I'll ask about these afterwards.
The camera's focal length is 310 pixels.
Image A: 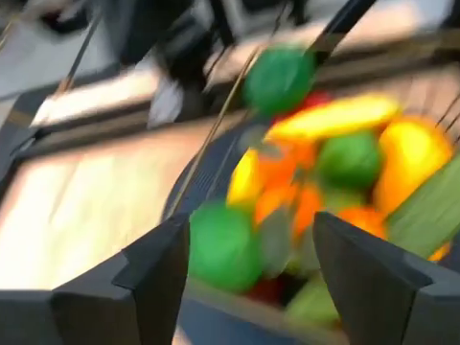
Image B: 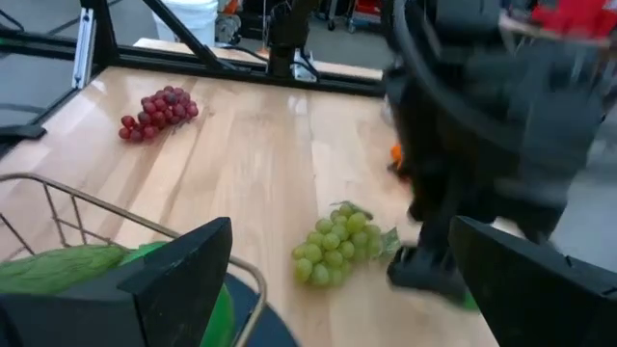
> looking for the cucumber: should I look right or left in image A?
right
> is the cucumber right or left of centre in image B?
left
